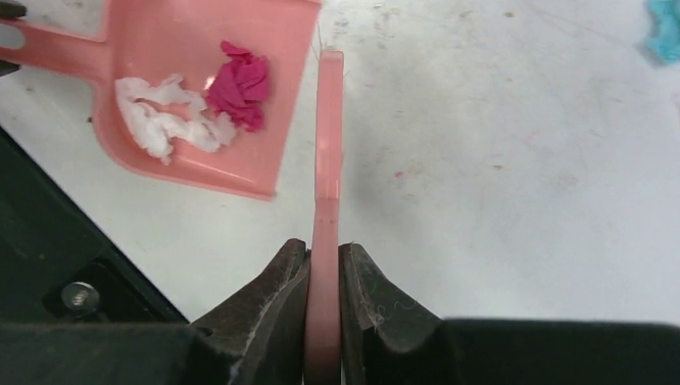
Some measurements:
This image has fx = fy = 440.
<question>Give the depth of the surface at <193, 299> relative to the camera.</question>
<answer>36.7 cm</answer>
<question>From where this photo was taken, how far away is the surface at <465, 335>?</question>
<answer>3.2 cm</answer>
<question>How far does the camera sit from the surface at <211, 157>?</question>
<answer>32.5 cm</answer>
